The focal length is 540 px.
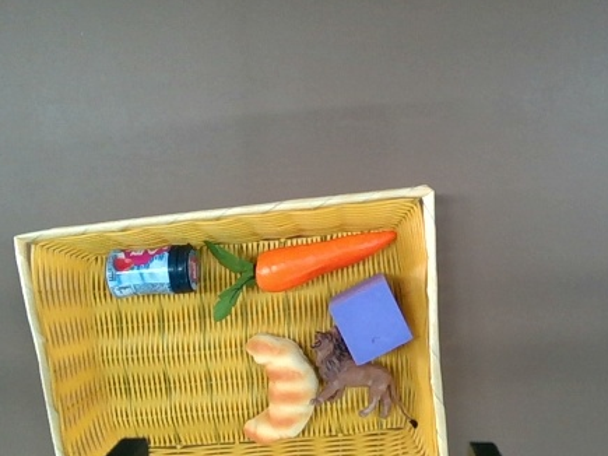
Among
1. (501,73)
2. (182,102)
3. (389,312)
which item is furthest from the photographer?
(182,102)

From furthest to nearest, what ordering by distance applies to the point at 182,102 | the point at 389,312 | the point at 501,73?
the point at 182,102, the point at 501,73, the point at 389,312

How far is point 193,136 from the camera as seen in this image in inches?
22.29

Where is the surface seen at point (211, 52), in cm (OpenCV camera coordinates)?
(-9.1, -17.4, 55.7)

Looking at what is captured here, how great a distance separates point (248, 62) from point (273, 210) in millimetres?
163

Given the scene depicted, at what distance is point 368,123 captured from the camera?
54.7cm

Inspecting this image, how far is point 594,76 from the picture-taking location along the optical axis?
1.705 ft

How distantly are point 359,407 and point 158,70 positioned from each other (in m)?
0.404

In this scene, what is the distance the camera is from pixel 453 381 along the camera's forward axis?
0.559m

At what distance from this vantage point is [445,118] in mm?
538

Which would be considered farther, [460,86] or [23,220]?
[23,220]

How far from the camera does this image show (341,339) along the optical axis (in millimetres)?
536

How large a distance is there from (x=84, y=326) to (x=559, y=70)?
55.1 cm

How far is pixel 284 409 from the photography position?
1.776ft

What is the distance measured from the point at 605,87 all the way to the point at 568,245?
16.1 centimetres

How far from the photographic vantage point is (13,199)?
0.592 metres

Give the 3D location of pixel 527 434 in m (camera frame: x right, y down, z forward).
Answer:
(0.242, 0.224, 0.556)

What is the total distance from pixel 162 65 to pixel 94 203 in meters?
0.159

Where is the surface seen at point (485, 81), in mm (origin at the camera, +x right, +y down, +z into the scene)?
(181, -145, 531)

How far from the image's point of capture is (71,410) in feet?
1.839

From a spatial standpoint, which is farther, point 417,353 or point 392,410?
point 392,410

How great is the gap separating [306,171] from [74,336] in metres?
0.292

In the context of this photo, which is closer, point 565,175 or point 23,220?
point 565,175
